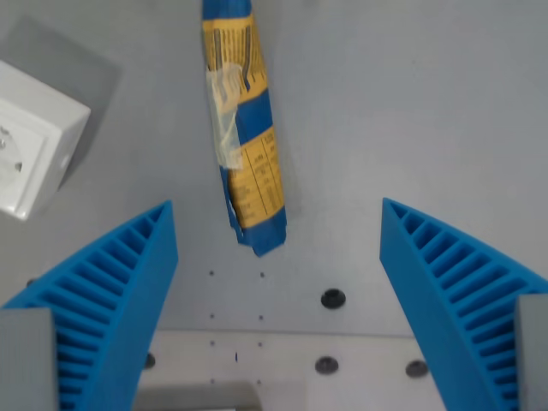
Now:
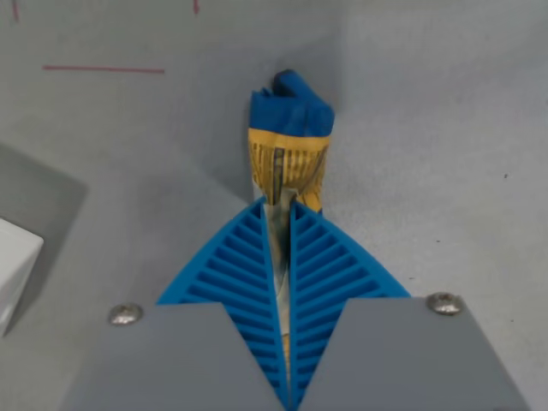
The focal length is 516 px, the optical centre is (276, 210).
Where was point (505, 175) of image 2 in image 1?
[415, 63]
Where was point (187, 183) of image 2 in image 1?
[193, 68]
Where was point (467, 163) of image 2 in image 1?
[387, 54]
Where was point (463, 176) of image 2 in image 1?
[385, 64]
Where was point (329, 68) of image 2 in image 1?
out of view
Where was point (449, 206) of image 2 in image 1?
[377, 87]
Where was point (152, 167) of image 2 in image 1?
[168, 56]
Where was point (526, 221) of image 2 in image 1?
[431, 98]
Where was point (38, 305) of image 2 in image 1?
[85, 164]
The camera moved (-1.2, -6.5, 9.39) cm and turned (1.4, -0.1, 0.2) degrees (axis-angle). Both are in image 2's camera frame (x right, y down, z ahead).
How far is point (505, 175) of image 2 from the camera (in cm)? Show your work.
Same point in image 1: (415, 63)
Lens distortion: small
Without the rotation = (415, 63) rotated by (-1.4, 0.1, -0.2) degrees = (415, 76)
Shift in y = 76 − 175 = -99 px
Pixels from centre = 76 − 210 = -134 px
Depth = (focal length × move down − pixels from centre × move ahead) / shift = (516 × (-6.5) − (-134) × 9.39) / (-99) = (-3354 − (-1258.26)) / (-99) = -2095.74 / (-99) = 21.2 cm
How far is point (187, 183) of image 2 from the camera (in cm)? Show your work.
Same point in image 1: (193, 68)
Lens distortion: small
Without the rotation = (193, 68) rotated by (-1.4, 0.1, -0.2) degrees = (194, 82)
Shift in y = 82 − 183 = -101 px
Pixels from centre = 82 − 210 = -128 px
Depth = (focal length × move down − pixels from centre × move ahead) / shift = (516 × (-6.5) − (-128) × 9.39) / (-101) = (-3354 − (-1201.92)) / (-101) = -2152.08 / (-101) = 21.3 cm
